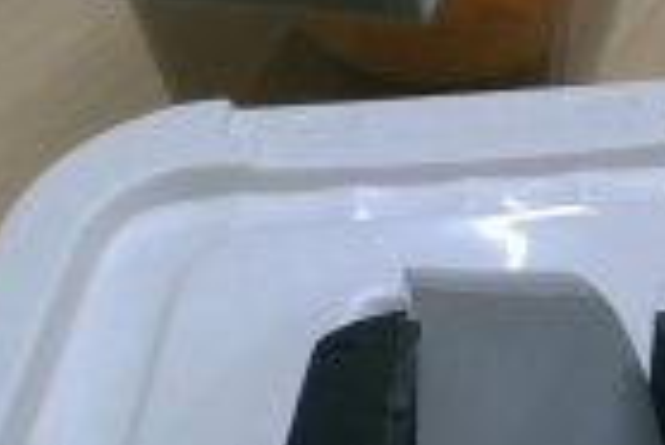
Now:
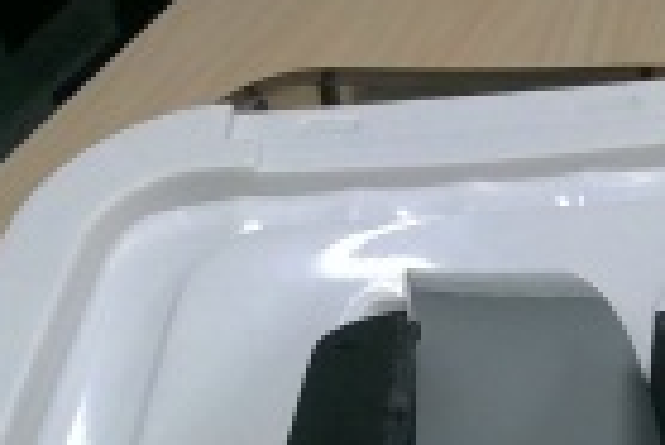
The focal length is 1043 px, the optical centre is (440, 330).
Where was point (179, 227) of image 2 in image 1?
moved
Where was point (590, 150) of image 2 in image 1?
moved
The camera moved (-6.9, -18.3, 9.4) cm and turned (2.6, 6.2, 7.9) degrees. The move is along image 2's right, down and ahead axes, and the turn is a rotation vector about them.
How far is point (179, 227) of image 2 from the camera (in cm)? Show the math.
Match in image 1: it moved, so can't triangulate
Depth ≈ 18.4 cm
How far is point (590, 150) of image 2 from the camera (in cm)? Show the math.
Match in image 1: it moved, so can't triangulate
Depth ≈ 17.5 cm
